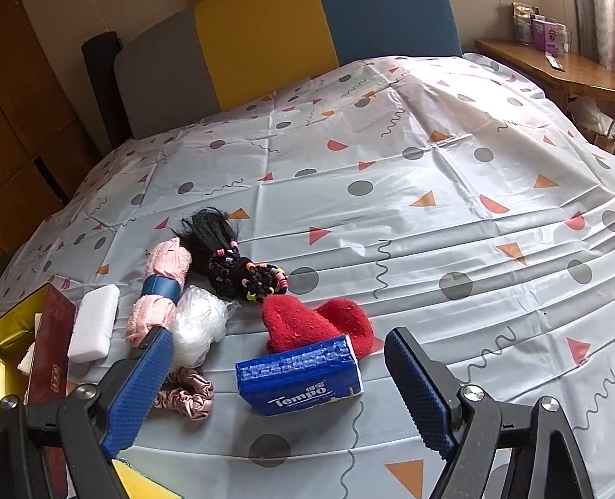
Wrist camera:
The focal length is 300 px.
From the lens, the blue Tempo tissue pack at pixel (x=300, y=374) is about 17 cm away.
The photo places the surface at (x=225, y=18) at a depth of 67 cm.
Along the camera's viewing axis, the surface at (x=370, y=203) is 33 cm out.
Between the surface at (x=209, y=367) and the surface at (x=293, y=286), the object deeper in the scene is the surface at (x=293, y=286).
The surface at (x=303, y=28) is at a depth of 67 cm.
Comparing how far the surface at (x=186, y=467) and the surface at (x=481, y=316) are from the camera, the nearer is the surface at (x=186, y=467).
The segment joining the surface at (x=186, y=467) and the surface at (x=370, y=203) has a length of 31 cm.
